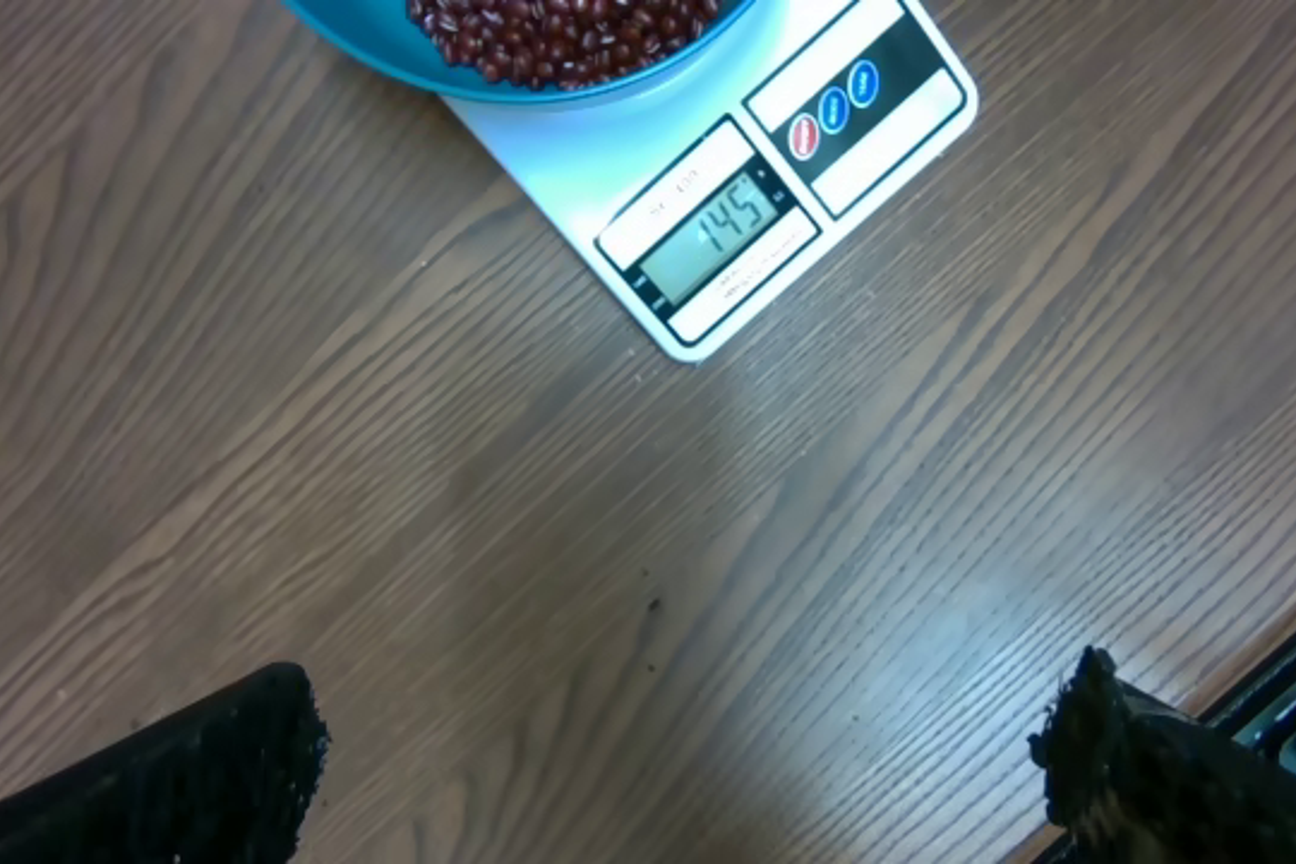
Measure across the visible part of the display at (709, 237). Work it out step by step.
True span: about 5.3 cm
Edges: (655, 286), (763, 191)
Span in the image = sqrt((763 - 655)^2 + (286 - 191)^2) = 144 px
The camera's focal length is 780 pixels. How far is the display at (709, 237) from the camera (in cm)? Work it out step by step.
Distance = focal length * true span / span in the image = 780 * 5.3 / 144 = 28.7 cm
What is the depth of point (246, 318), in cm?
30.4
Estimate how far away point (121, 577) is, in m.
0.315
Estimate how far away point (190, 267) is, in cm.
30.1
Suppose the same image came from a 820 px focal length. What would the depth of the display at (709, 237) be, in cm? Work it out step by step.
Distance = focal length * true span / span in the image = 820 * 5.3 / 144 = 30.2 cm
